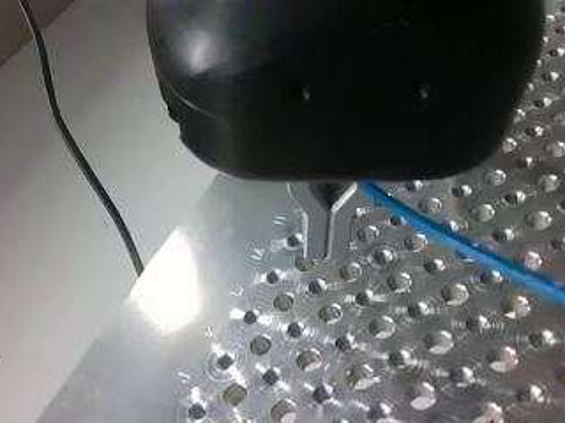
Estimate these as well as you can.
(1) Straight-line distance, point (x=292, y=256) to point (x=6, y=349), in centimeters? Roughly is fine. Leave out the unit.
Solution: 120
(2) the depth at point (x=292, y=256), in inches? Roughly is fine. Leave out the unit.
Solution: 9
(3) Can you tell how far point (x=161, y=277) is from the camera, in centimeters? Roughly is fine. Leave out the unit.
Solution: 24
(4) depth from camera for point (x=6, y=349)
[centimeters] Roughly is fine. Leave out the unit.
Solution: 120
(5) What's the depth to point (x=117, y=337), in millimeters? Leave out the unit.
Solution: 222
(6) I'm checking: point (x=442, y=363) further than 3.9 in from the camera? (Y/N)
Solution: Y
